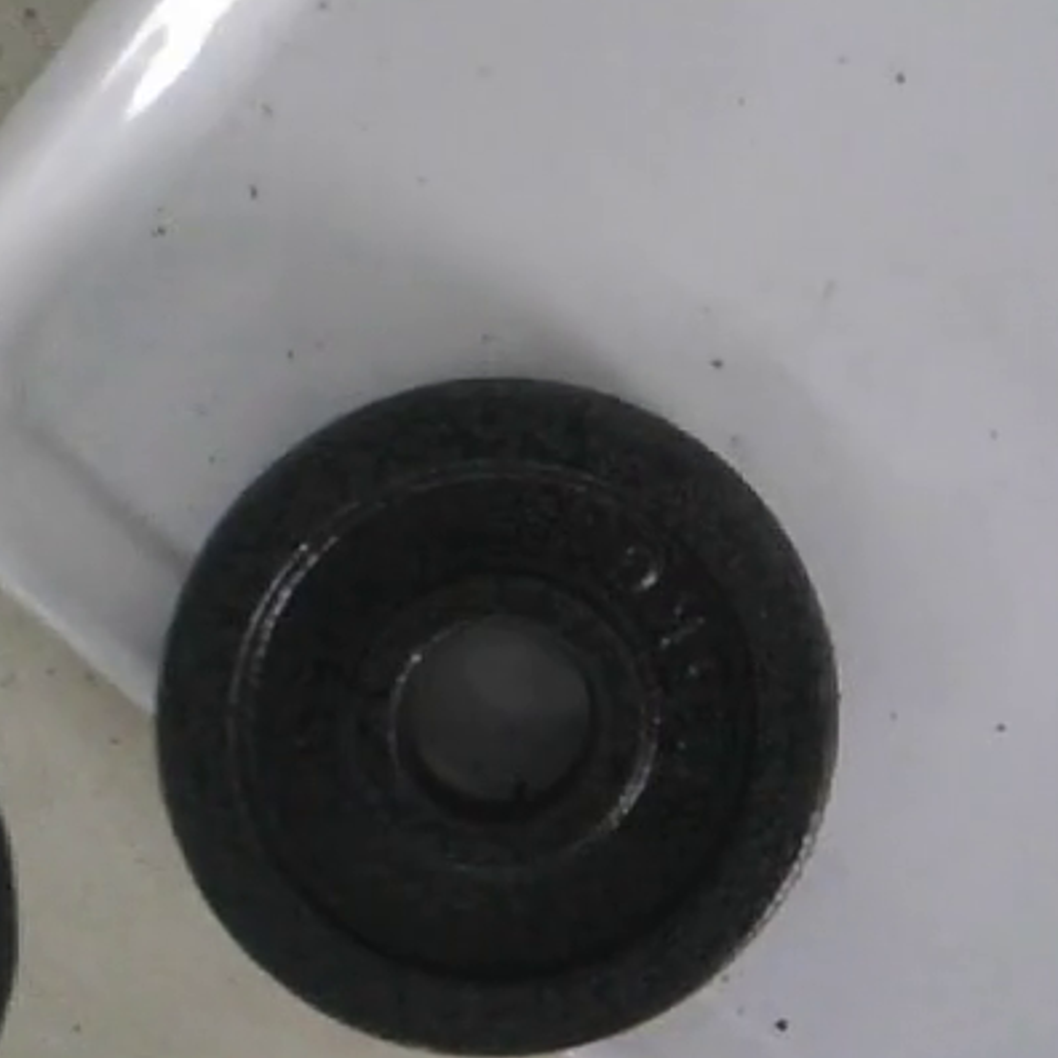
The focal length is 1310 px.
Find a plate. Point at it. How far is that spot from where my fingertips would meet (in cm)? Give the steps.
Where the fingertips would meet: at (574, 874), depth ≈ 12.0 cm
Plate: at (495, 714), depth ≈ 19.2 cm
Forward = object depth − fingertip depth = 19.2 − 12.0 = 7.2 cm
Right of the fingertips ≈ -1.2 cm
Down from the fingertips ≈ -0.4 cm
Straight-line distance = √(forward² + right² + down²) = √(7.2² + (-1.2)² + (-0.4)²) = 7.3 cm
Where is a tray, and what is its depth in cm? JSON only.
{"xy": [1016, 287], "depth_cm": 18.9}
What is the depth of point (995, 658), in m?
0.194
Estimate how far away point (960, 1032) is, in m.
0.201
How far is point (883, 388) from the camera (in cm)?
19.2
